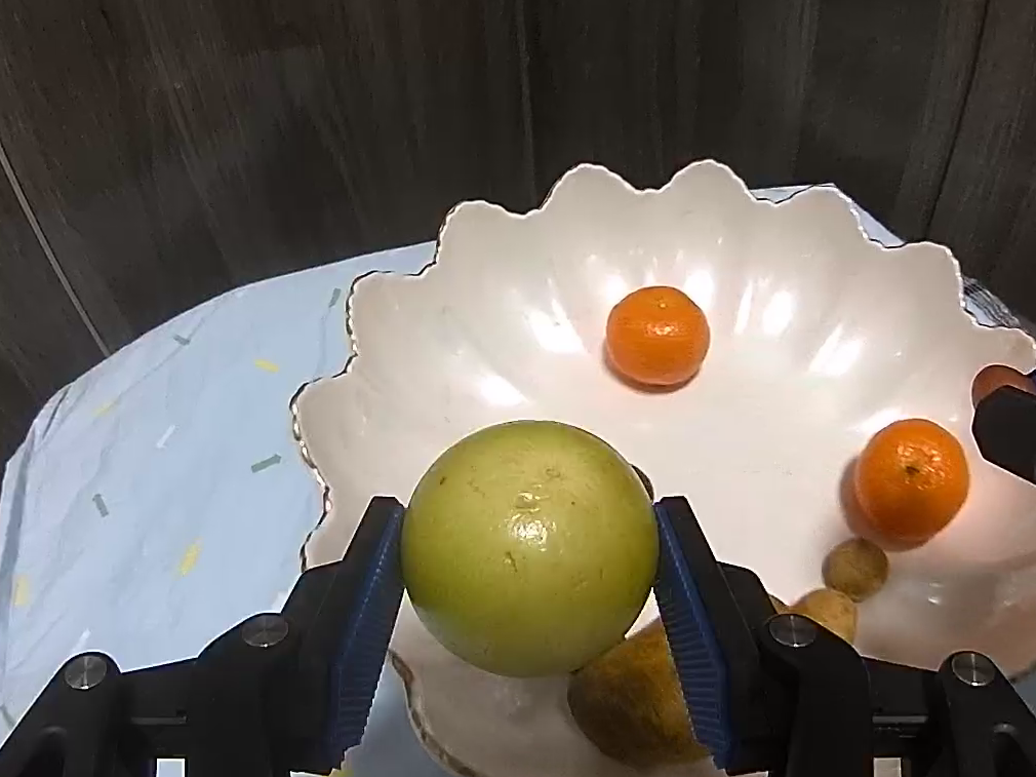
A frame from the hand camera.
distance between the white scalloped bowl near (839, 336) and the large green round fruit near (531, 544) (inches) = 9
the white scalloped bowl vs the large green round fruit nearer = large green round fruit
